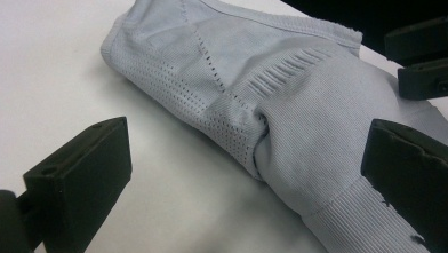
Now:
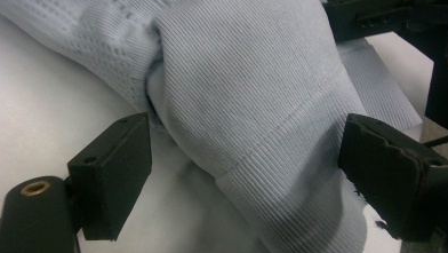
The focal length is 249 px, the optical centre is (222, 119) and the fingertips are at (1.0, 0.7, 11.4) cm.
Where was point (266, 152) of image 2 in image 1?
[344, 202]
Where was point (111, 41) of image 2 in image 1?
[233, 123]
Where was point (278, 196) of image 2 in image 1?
[354, 234]
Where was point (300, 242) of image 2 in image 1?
out of view
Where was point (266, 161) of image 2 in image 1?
[344, 209]
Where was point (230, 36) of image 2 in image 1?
[314, 122]
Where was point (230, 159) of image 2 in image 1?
[317, 205]
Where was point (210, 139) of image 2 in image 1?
[303, 191]
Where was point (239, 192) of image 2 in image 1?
[323, 228]
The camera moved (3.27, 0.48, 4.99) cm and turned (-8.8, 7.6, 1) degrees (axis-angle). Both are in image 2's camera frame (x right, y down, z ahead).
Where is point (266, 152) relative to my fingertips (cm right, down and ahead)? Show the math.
Match in image 1: (344, 202)
Lens distortion: small
Corrected for the turn = (344, 202) rotated by (8.8, -7.6, -1) degrees = (303, 156)
Disparity in x = 303 − 266 = 37 px
Pixels from centre = 303 − 222 = 81 px
Depth = (focal length × move right − pixels from centre × move ahead) ÷ disparity = (249 × 3.27 − 81 × 4.99) ÷ 37 = (814.23 − 404.19) ÷ 37 = 410.04 ÷ 37 = 11.1 cm
Right of the camera = (x − centre x) × depth ÷ focal length = (266 − 222) × 11.1 ÷ 249 = 2.0 cm
Down from the camera = (y − centre y) × depth ÷ focal length = (152 − 119) × 11.1 ÷ 249 = 1.5 cm
From the fingertips = (right, down, depth) − fingertips = (2.0, 1.5, 11.1) − (1.0, 0.7, 11.4) = (1.0, 0.8, -0.3) cm
If I closed now, would that point be between the fingertips? yes
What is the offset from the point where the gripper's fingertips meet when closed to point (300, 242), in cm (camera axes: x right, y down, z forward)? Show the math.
Match in image 1: out of view, so can't triangulate
Estimated depth ≈ 9.3 cm
Right of the camera = (x − centre x) × depth ÷ focal length = (300 − 222) × 9.3 ÷ 249 = 2.9 cm
Down from the camera = (y − centre y) × depth ÷ focal length = (242 − 119) × 9.3 ÷ 249 = 4.6 cm
From the fingertips = (right, down, depth) − fingertips = (2.9, 4.6, 9.3) − (1.0, 0.7, 11.4) = (1.9, 3.9, -2.1) cm
If I closed now, would that point be between the fingertips? no
